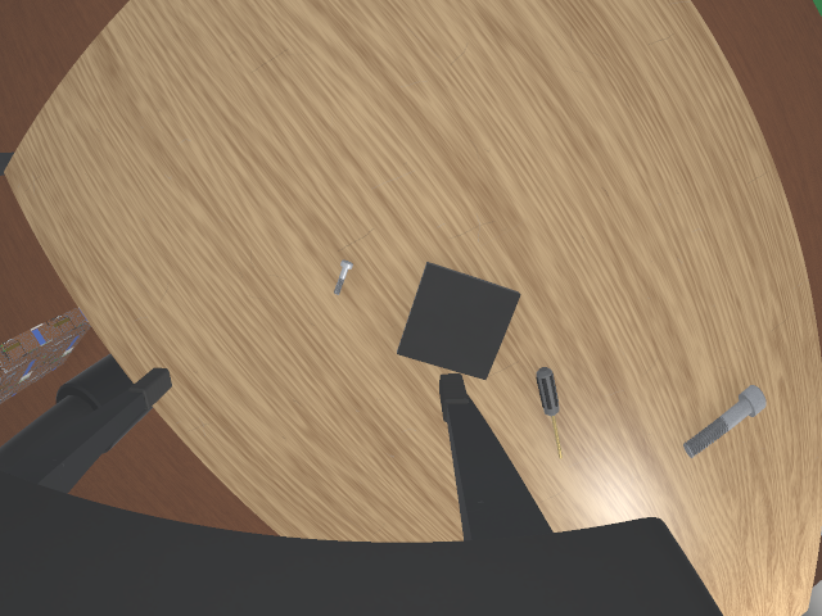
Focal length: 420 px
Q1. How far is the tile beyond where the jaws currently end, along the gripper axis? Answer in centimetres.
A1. 18.6 cm

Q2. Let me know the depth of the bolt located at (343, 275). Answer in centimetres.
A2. 32.1 cm

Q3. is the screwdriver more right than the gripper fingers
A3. yes

